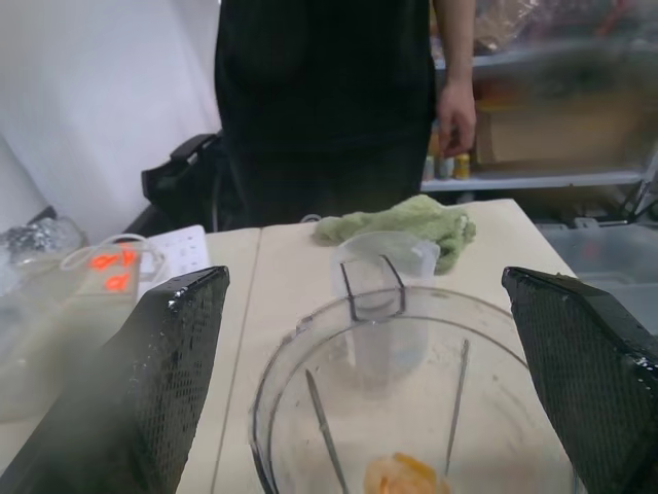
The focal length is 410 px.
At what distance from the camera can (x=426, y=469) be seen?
26.0 centimetres

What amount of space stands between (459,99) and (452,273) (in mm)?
332

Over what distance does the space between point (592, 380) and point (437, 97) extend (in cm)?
69.8

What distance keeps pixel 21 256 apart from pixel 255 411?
499 millimetres

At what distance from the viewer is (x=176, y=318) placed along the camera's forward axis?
0.068 metres

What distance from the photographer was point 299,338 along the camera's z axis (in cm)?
19.8

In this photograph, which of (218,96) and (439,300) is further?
(218,96)

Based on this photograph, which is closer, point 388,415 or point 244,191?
point 388,415

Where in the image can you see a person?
[329,102]

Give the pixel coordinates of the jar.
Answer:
(412, 411)

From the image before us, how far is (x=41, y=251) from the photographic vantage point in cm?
52.6

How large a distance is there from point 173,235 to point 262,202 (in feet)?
0.683

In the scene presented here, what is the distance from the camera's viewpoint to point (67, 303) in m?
0.498

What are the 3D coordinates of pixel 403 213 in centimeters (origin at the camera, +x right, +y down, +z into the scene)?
(9.8, -4.7, 53.5)

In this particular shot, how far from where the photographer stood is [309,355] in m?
0.205

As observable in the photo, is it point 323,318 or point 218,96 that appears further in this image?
point 218,96

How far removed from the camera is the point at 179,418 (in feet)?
0.223

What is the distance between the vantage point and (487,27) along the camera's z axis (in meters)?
1.166

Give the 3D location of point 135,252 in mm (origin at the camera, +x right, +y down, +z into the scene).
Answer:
(-264, 5, 555)
